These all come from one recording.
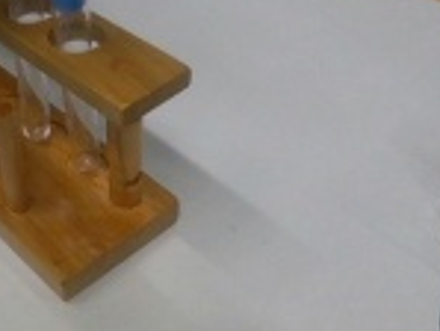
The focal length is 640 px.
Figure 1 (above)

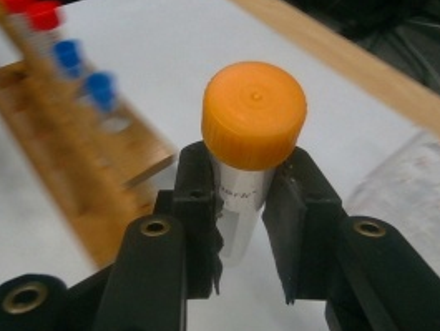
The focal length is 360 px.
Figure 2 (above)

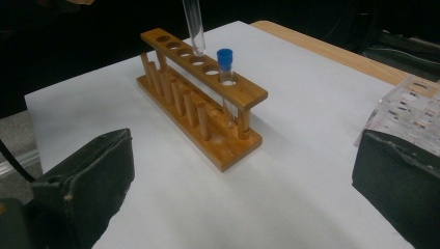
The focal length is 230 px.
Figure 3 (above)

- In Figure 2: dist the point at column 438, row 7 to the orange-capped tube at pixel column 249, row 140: 88.7 inches
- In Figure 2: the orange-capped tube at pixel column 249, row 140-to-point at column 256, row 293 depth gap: 7.7 inches
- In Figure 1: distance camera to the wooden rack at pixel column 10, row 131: 9.5 inches
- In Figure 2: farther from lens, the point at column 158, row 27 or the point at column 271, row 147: the point at column 158, row 27
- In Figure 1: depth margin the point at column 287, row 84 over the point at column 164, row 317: 4.8 inches
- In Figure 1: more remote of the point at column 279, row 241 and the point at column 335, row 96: the point at column 335, row 96
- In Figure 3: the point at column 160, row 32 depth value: 14.2 inches
